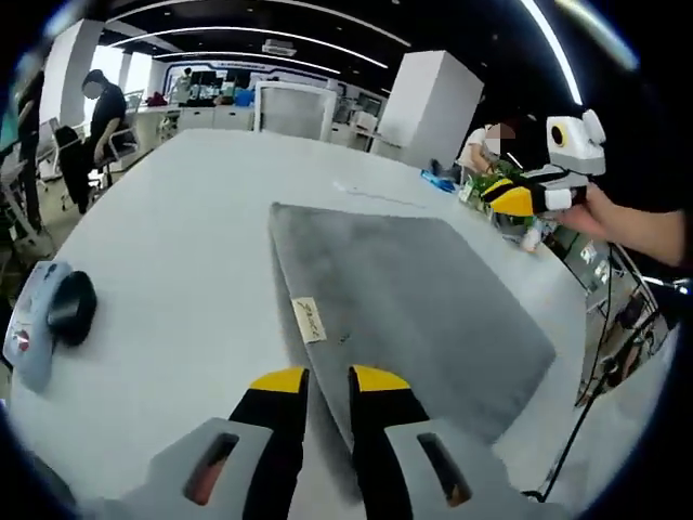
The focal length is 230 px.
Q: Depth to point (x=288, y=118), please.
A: Roughly 101.5 cm.
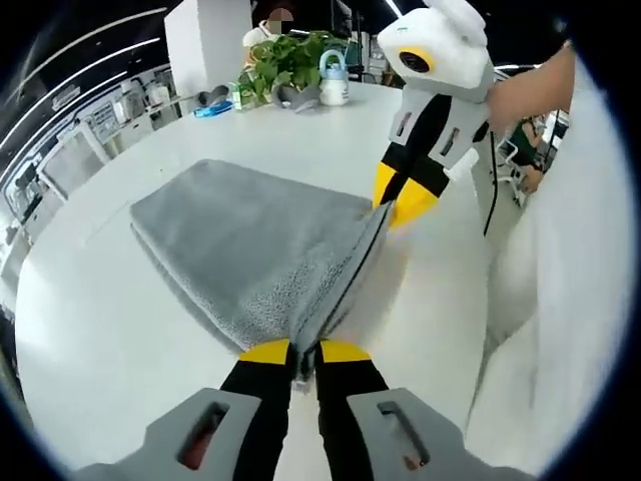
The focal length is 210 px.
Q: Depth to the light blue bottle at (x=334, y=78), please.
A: Roughly 53.0 cm.
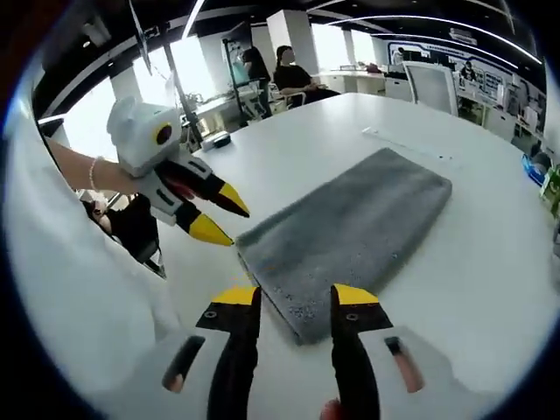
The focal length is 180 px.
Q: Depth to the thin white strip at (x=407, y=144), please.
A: Roughly 39.0 cm.
